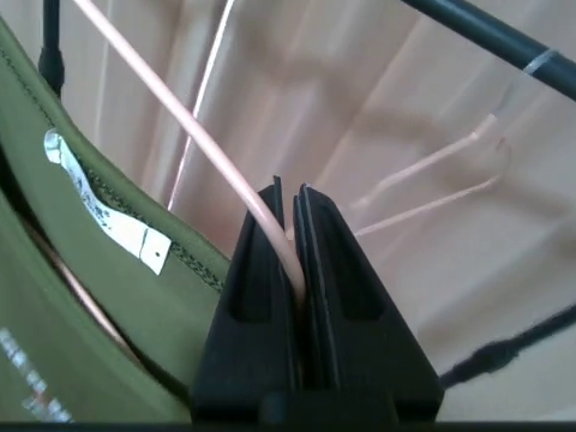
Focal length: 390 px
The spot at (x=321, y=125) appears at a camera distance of 0.665 metres.
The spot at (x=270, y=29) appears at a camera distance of 0.587 metres.
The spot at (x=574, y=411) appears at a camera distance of 0.940 metres.
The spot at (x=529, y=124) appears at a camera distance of 0.561 metres.
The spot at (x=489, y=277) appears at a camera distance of 0.759 metres.
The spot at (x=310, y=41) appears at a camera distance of 0.585 metres.
